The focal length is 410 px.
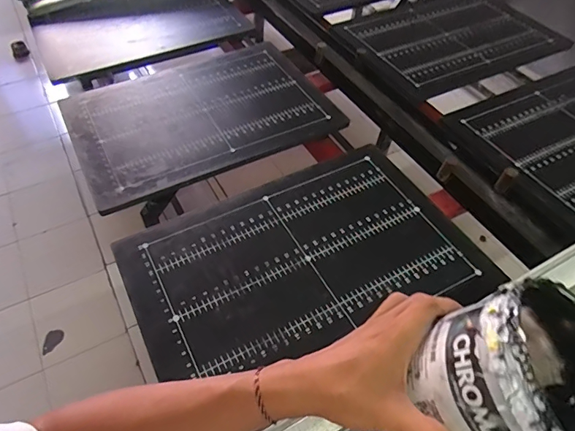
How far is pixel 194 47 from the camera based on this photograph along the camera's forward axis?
1.099m

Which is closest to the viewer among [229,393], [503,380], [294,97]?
[503,380]

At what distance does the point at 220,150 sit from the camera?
888mm

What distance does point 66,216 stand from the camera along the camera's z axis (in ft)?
5.733

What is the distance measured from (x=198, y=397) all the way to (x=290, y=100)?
2.640 feet

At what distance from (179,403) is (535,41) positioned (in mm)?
1286

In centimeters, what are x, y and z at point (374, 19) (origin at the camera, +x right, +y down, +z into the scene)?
(24.8, -56.9, 122.6)

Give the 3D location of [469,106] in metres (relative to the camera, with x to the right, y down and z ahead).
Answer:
(0.428, -0.260, 1.025)

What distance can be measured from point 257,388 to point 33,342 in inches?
55.99

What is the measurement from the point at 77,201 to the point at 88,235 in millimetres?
199

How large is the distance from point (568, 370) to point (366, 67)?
2.795 ft

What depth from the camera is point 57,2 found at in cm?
119.5

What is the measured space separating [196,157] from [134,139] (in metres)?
0.170

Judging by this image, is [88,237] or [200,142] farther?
[88,237]

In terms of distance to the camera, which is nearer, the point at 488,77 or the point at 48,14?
the point at 488,77

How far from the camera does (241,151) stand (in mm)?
894

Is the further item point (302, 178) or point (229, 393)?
point (302, 178)

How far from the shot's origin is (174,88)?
3.282 ft

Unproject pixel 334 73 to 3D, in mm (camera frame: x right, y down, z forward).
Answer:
(111, -349, 1029)

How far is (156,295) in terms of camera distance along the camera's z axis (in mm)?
686

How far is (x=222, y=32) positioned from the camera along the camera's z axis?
1143mm

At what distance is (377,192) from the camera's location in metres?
0.845

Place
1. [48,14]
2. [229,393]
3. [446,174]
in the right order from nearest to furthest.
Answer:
[229,393] < [446,174] < [48,14]
